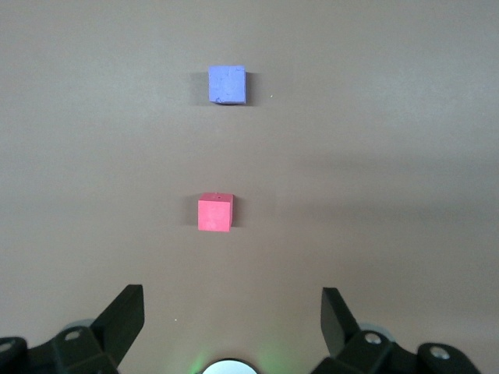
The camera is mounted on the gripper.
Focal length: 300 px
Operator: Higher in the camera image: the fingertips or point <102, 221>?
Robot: point <102, 221>
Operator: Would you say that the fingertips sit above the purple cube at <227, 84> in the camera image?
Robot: no
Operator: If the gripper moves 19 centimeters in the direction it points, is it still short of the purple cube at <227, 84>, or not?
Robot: yes
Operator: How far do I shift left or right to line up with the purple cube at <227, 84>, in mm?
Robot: left: 32
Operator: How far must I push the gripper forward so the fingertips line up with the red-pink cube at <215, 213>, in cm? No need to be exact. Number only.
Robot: 40
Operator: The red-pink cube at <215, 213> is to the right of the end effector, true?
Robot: no
